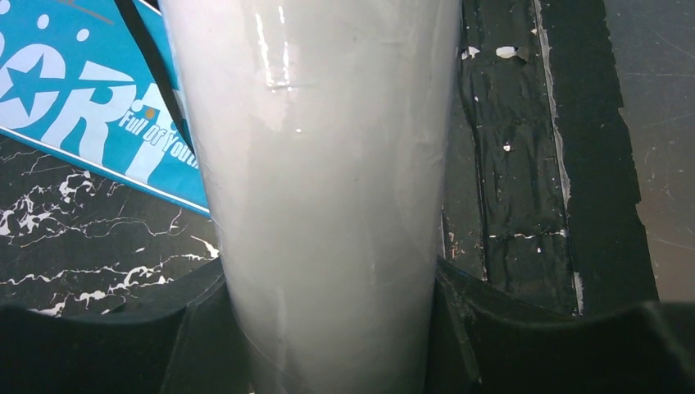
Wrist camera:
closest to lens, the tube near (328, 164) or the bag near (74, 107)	the tube
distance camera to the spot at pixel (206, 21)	6 cm
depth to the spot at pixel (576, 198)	29 cm
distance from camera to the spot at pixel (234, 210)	7 cm
